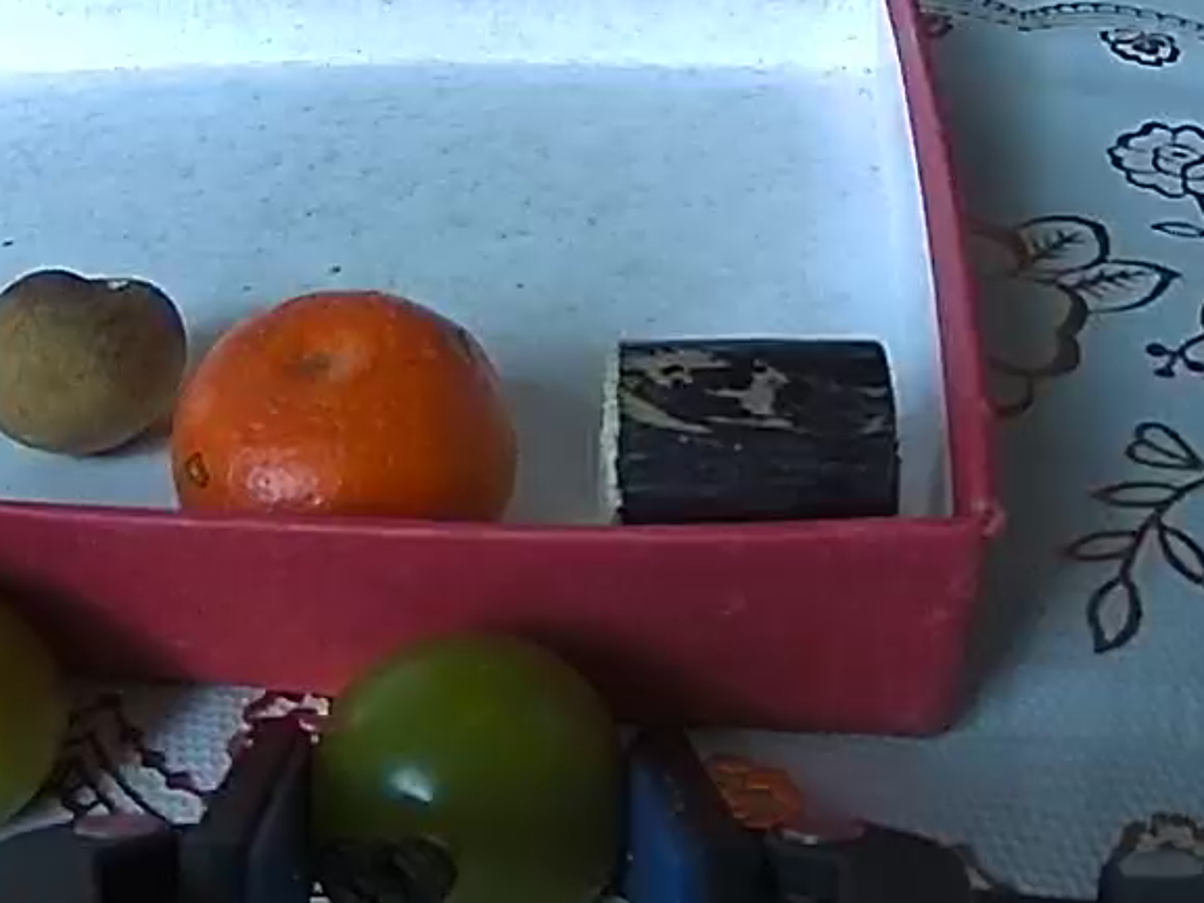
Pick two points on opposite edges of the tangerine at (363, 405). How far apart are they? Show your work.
Physical size ≈ 4.2 cm
Opposite edges: (176, 397), (506, 412)
Apparent size = √((506 − 176)² + (412 − 397)²) = 330 px
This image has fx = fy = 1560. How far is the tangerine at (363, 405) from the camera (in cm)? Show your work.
Depth = focal length × physical size / apparent size = 1560 × 4.2 / 330 = 19.9 cm
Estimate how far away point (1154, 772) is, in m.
0.166
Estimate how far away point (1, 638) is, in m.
0.167
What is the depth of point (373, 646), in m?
0.176
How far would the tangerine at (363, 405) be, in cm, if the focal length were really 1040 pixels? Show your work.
Depth = focal length × physical size / apparent size = 1040 × 4.2 / 330 = 13.2 cm
